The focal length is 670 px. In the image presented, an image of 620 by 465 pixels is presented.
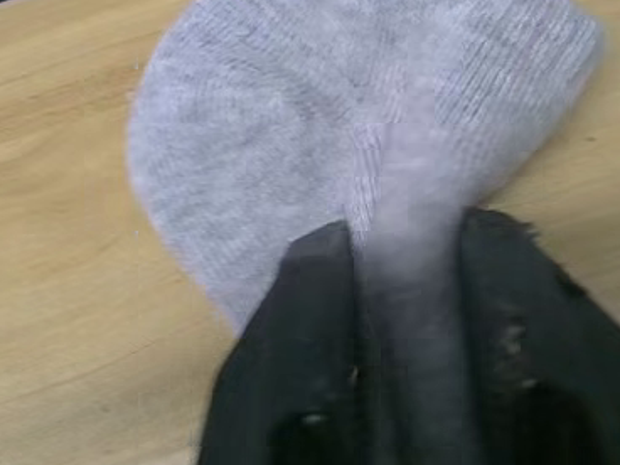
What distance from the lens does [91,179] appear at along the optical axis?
0.441ft

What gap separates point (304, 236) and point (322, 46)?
0.04 metres

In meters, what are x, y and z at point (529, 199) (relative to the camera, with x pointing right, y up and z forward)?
(0.035, 0.005, 0.105)

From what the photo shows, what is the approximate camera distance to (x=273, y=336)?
7.6 centimetres

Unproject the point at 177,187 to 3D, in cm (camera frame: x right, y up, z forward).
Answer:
(-2.2, 0.8, 11.2)

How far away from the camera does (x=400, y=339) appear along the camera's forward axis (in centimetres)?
9.1

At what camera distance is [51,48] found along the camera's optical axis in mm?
149

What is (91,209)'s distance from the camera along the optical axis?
0.13m

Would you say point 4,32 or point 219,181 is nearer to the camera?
point 219,181

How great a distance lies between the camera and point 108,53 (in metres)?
0.15

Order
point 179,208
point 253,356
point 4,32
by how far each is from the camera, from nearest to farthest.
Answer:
1. point 253,356
2. point 179,208
3. point 4,32

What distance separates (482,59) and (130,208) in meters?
0.07

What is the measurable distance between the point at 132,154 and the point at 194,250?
0.070 ft

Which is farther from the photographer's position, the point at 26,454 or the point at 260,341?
the point at 26,454

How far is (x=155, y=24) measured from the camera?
147mm

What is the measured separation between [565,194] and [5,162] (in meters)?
0.11

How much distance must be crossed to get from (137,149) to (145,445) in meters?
0.05

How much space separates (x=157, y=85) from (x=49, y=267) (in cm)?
4.0

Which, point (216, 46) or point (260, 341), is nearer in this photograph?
point (260, 341)

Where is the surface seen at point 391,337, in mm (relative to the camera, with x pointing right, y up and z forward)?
(11, -14, 91)

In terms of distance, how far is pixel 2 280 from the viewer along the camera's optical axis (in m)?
0.13

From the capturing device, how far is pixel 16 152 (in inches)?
5.51

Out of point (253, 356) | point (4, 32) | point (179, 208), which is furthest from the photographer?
point (4, 32)
